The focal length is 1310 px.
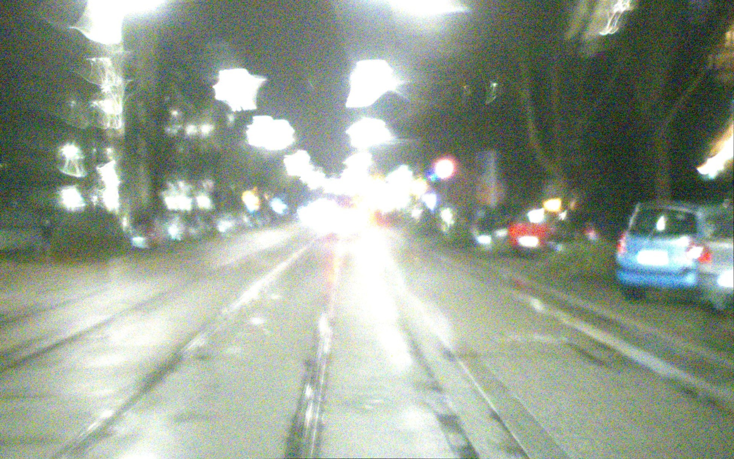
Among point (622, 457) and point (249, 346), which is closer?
point (622, 457)

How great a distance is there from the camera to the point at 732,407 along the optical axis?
394 inches

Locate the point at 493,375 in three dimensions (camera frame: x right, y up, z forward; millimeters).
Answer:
(1174, -1364, 11931)

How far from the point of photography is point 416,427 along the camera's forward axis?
9.18 m

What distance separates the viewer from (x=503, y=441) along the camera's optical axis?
8.77m

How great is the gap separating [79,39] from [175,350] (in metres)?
41.8

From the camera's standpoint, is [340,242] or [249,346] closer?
[249,346]

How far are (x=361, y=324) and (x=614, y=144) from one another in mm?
32596

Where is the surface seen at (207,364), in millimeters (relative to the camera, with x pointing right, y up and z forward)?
(-1562, -1373, 12970)

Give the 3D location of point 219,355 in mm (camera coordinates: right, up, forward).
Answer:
(-1494, -1332, 13488)

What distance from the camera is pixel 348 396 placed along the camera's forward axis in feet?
34.8

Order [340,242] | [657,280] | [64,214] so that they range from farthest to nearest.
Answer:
[340,242] → [64,214] → [657,280]

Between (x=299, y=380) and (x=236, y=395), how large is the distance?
2.69 feet

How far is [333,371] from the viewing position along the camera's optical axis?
39.5ft

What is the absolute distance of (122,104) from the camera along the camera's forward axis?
2096 inches

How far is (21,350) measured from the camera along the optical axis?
46.7ft

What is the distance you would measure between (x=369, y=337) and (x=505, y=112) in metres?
40.2

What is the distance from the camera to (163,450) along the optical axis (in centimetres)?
847

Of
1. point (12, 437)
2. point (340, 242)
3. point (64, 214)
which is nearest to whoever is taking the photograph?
point (12, 437)

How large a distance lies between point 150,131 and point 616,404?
53.7 meters

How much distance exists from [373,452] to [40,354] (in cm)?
680

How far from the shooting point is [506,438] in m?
8.80

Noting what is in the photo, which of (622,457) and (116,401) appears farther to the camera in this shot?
(116,401)
